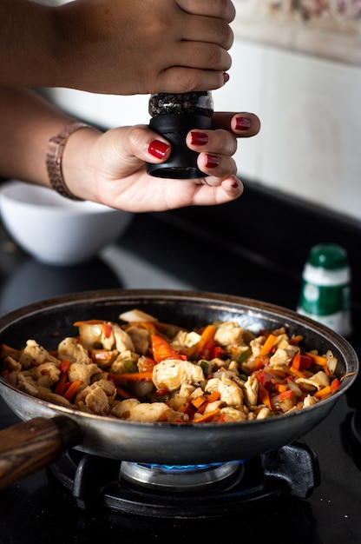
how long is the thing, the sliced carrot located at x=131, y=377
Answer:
33 millimetres
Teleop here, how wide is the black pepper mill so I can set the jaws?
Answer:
43 millimetres
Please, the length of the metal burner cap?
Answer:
82 millimetres
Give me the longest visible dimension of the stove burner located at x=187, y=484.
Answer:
183 millimetres
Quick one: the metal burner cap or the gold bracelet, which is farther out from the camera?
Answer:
the gold bracelet
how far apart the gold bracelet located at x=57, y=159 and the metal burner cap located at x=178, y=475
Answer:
328 millimetres
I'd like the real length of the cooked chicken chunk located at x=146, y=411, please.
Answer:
52 millimetres
